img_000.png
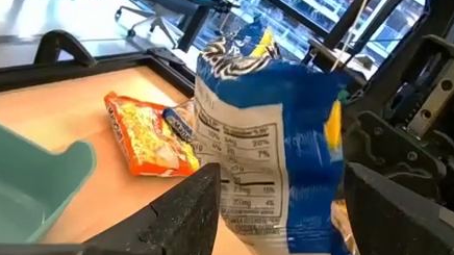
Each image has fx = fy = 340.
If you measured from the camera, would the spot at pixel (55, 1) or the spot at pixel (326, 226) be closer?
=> the spot at pixel (326, 226)
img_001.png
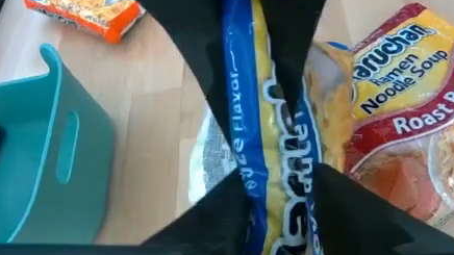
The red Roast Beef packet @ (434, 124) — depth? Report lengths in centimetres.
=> around 17.5 centimetres
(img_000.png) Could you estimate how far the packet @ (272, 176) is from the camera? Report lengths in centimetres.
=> around 11.1 centimetres
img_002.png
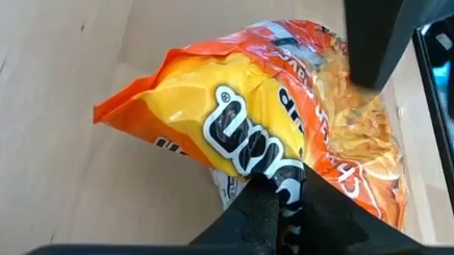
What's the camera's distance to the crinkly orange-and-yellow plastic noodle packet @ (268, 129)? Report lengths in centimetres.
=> around 9.2 centimetres
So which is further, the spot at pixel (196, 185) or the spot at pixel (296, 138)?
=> the spot at pixel (196, 185)
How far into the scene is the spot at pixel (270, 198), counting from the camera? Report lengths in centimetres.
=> around 7.9 centimetres
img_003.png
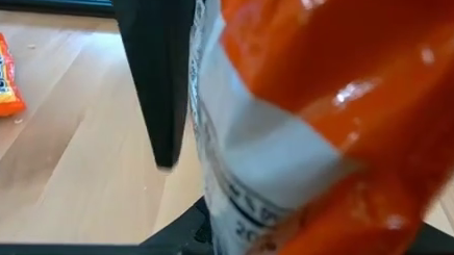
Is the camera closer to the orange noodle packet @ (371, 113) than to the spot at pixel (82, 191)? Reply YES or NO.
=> YES
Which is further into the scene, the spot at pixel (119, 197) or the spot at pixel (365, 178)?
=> the spot at pixel (119, 197)
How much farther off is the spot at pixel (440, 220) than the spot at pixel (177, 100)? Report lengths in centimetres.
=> around 18.0 centimetres
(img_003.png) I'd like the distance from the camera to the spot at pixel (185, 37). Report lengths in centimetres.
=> around 8.8 centimetres
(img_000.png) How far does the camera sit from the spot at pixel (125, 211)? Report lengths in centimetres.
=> around 35.7 centimetres
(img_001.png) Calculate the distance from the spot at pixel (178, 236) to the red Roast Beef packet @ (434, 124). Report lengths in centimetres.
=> around 16.7 centimetres
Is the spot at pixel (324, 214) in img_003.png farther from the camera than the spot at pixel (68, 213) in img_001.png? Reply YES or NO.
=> NO
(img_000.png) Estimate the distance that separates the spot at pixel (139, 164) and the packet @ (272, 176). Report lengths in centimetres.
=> around 29.8 centimetres
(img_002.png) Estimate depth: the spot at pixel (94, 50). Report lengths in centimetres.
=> around 10.9 centimetres
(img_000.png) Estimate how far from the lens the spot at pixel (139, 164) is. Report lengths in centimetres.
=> around 38.6 centimetres
